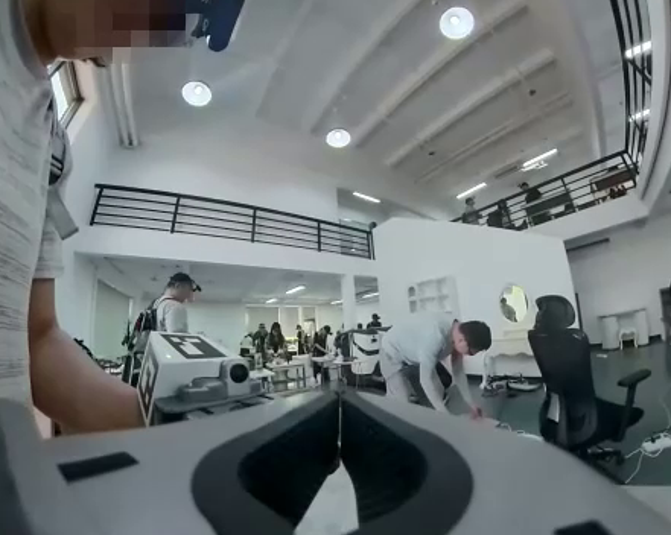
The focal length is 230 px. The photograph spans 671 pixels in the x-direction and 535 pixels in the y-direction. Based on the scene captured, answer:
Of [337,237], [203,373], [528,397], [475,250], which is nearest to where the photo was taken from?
[203,373]

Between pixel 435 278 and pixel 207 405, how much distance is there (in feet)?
14.692

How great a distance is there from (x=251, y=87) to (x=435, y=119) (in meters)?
4.386

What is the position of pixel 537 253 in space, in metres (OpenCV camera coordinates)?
(3.017, -0.257, 2.759)

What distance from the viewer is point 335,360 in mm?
4268

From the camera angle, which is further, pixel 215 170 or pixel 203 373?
pixel 215 170

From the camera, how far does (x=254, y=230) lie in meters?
4.523

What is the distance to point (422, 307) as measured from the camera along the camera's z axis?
4278mm

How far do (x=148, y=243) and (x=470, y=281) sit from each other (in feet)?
18.508

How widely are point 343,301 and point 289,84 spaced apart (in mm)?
4920

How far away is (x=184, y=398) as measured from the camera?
0.148 m

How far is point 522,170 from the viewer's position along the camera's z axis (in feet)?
17.880

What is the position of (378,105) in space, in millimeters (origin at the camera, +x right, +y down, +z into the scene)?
(971, -3865, 4838)

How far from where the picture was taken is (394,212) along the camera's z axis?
22.221 feet

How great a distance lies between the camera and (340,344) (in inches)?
173.87

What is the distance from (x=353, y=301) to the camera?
5187 millimetres

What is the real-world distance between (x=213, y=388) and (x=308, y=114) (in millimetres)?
6117

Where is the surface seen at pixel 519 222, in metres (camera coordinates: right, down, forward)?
(4.064, -1.052, 4.239)

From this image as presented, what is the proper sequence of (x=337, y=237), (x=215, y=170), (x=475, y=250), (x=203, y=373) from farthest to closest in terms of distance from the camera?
(x=337, y=237) → (x=215, y=170) → (x=475, y=250) → (x=203, y=373)

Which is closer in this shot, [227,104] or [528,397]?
[528,397]

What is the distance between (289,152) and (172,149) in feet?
8.596

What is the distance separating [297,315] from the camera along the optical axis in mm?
6872

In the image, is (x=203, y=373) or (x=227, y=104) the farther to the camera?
(x=227, y=104)
